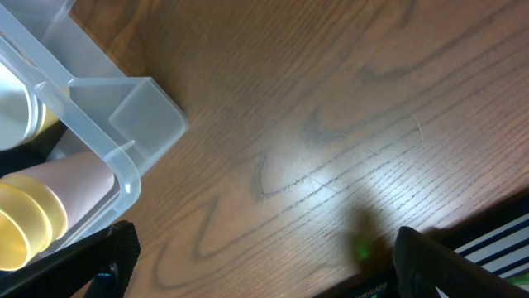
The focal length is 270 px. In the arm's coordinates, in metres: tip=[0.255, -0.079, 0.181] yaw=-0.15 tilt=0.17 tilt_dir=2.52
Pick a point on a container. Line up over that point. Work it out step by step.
Container: pixel (121, 117)
Going straight down, the gripper lands at: (291, 117)
Gap right in the image: about -0.191 m
Gap up in the image: about -0.007 m
Image right, in the arm's axes = (cos(yaw), sin(yaw)) = (cos(-0.15), sin(-0.15)) = (0.989, -0.149)
Image up, in the arm's axes = (-sin(yaw), cos(yaw)) = (0.149, 0.989)
Move = gap right * image right + gap up * image up = -0.191 * (0.989, -0.149) + (-0.007) * (0.149, 0.989) = (-0.190, 0.022) m
New position = tip + move = (0.255, -0.079) + (-0.190, 0.022) = (0.065, -0.057) m
Distance to move = sqrt((-0.190)^2 + 0.022^2) = 0.191 m
Lined up to begin with (within 0.02 m)? 0.191 >= 0.02, so no
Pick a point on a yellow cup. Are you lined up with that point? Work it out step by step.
Yellow cup: pixel (25, 223)
Going straight down, the gripper lands at: (291, 117)
Gap right in the image: about -0.199 m
Gap up in the image: about -0.062 m
Image right, in the arm's axes = (cos(yaw), sin(yaw)) = (cos(-0.15), sin(-0.15)) = (0.989, -0.149)
Image up, in the arm's axes = (-sin(yaw), cos(yaw)) = (0.149, 0.989)
Move = gap right * image right + gap up * image up = -0.199 * (0.989, -0.149) + (-0.062) * (0.149, 0.989) = (-0.206, -0.032) m
New position = tip + move = (0.255, -0.079) + (-0.206, -0.032) = (0.049, -0.111) m
Distance to move = sqrt((-0.206)^2 + (-0.032)^2) = 0.208 m
Lined up (within 0.02 m)? 0.208 >= 0.02, so no
